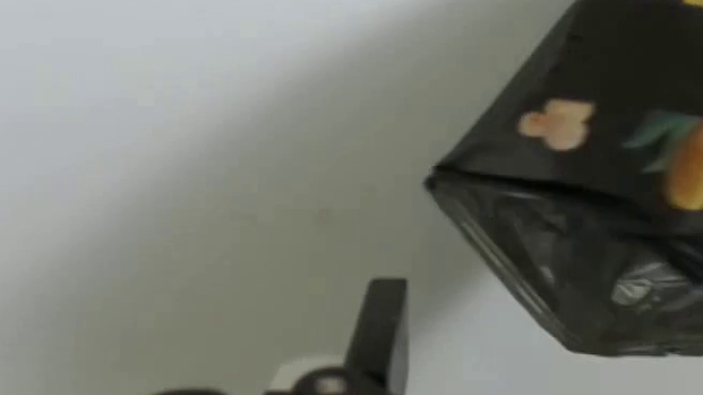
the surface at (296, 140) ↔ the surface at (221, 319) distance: 6.3cm
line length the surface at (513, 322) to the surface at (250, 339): 9.0cm
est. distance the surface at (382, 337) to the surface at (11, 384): 16.1cm
